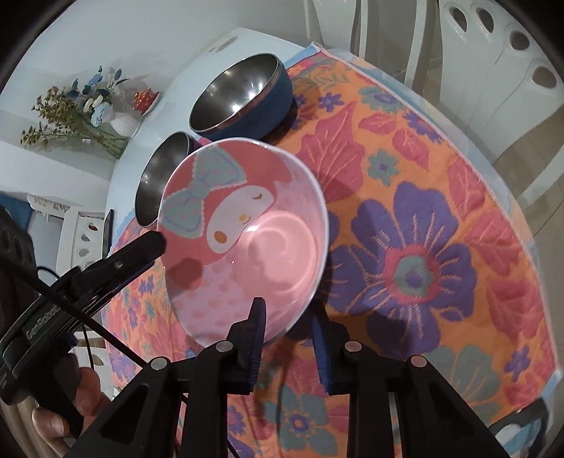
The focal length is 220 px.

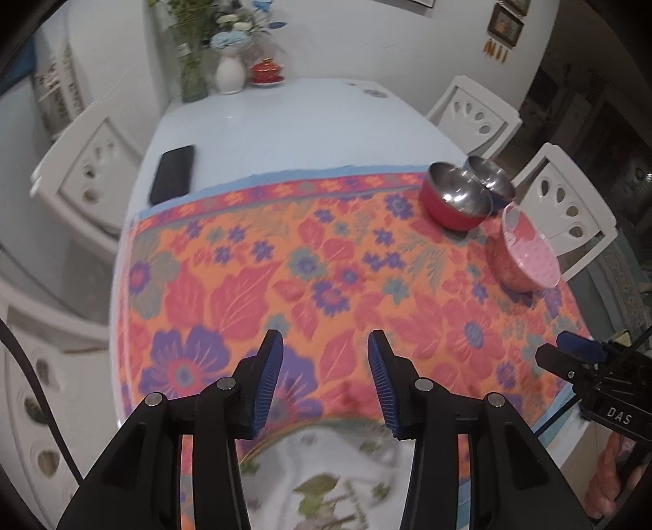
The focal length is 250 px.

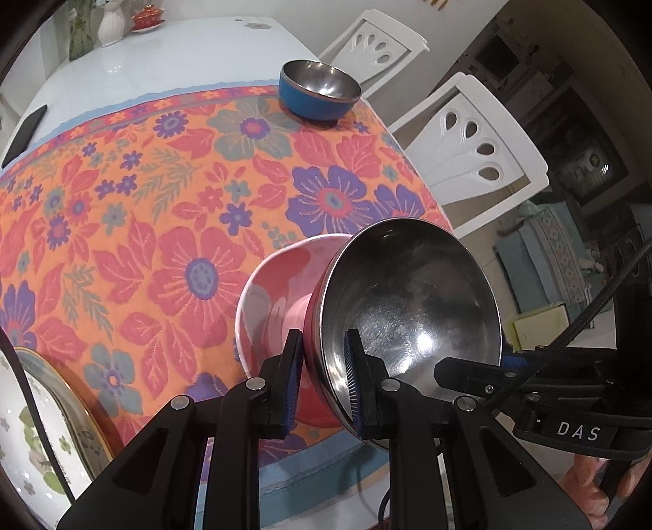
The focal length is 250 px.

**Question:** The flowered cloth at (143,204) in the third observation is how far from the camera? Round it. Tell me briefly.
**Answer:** Looks like 20 centimeters.

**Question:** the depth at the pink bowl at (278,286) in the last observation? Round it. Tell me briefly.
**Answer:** Estimated at 16 centimeters.

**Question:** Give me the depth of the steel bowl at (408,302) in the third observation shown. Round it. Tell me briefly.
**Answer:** 16 centimeters from the camera.

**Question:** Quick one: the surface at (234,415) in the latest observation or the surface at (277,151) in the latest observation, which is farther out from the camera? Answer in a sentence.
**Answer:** The surface at (277,151) in the latest observation sits farther back.

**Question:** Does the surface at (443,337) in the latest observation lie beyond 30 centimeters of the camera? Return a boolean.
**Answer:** false

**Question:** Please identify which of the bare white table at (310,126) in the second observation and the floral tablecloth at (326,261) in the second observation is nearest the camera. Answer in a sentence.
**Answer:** The floral tablecloth is in front.

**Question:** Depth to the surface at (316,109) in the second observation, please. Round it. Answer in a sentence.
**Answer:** Its depth is about 55 centimeters.

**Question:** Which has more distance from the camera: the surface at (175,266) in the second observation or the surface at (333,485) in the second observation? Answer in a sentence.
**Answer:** The surface at (175,266) in the second observation is the more distant one.

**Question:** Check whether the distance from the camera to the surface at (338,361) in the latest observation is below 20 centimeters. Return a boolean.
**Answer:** true

